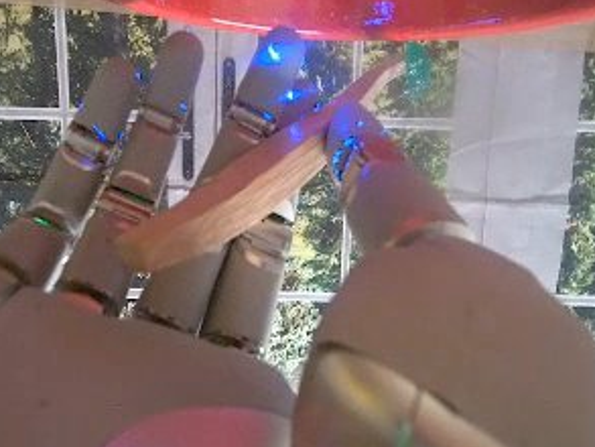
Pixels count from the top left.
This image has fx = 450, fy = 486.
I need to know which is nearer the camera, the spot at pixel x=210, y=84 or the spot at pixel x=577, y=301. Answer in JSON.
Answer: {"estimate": "spot at pixel x=210, y=84"}
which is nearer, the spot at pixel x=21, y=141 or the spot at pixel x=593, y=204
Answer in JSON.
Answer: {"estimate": "spot at pixel x=21, y=141"}
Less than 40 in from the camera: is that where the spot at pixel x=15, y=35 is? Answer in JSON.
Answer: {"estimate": true}
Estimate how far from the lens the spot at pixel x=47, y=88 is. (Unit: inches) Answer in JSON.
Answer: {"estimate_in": 18.4}
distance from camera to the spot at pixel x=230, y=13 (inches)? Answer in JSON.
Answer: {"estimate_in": 7.1}
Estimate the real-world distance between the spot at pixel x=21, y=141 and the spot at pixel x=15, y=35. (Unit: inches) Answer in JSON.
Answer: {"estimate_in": 4.2}
